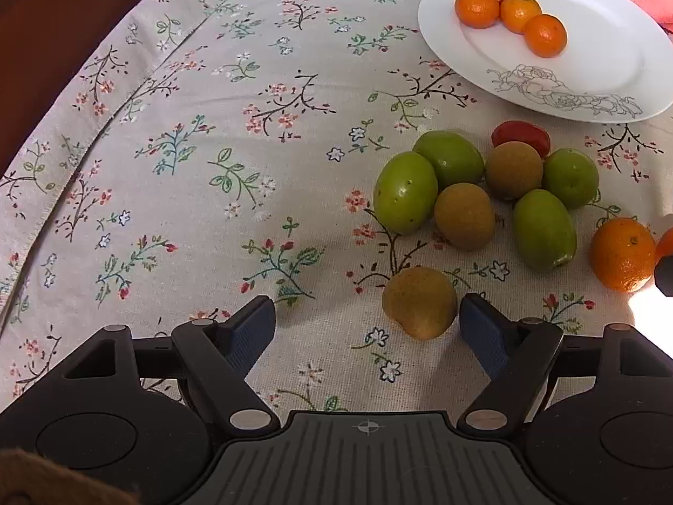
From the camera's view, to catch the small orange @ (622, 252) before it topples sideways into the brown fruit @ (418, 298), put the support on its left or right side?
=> left
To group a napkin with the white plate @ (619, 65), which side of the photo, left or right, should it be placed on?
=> right
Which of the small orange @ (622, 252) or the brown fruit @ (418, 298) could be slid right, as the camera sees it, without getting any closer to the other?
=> the small orange
